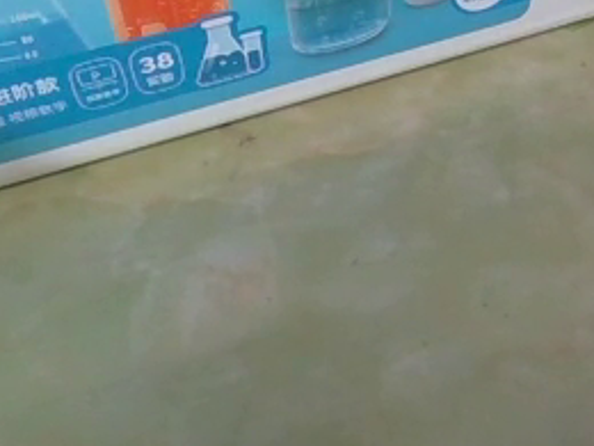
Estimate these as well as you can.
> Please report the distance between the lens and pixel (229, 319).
That's 8.1 inches.
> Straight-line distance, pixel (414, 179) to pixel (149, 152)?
That's roughly 2.8 inches.
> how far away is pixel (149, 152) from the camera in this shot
I'd say 9.6 inches.
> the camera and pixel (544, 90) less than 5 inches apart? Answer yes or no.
no
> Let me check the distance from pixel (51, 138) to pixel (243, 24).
roughly 2.1 inches
